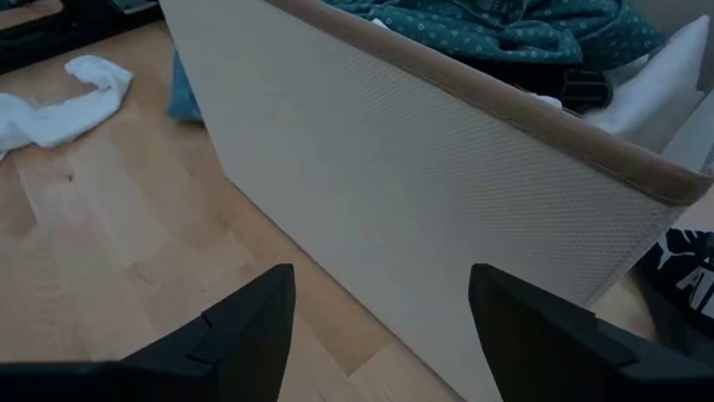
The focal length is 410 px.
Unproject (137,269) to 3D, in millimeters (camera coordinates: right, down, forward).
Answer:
(-175, 54, 318)

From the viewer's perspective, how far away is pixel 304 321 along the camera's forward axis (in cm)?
29.0

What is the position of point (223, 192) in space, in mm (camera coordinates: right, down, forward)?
(-122, -8, 370)

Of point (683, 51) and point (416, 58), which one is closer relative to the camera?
point (416, 58)

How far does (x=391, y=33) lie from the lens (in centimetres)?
12.8

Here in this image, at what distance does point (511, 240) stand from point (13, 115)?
0.49m

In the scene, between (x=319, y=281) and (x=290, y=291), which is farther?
(x=319, y=281)

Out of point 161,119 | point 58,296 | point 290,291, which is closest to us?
point 290,291

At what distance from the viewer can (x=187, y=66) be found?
285 millimetres

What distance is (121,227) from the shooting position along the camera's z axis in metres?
0.34

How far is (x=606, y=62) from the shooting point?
263 millimetres

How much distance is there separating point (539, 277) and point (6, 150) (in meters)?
0.49

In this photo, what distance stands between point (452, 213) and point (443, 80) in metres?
0.05

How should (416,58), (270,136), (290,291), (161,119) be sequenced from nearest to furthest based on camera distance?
(290,291)
(416,58)
(270,136)
(161,119)

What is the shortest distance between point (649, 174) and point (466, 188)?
0.181 ft

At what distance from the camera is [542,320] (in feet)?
0.24

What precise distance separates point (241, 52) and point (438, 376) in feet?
0.75

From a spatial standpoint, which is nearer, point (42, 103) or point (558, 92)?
point (558, 92)

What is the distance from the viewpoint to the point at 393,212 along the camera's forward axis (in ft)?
0.61

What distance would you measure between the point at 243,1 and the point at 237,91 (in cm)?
7.1

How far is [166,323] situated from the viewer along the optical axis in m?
0.29

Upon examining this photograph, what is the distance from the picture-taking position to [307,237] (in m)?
0.30

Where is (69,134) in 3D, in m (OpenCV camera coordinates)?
(-0.296, -0.069, 0.409)
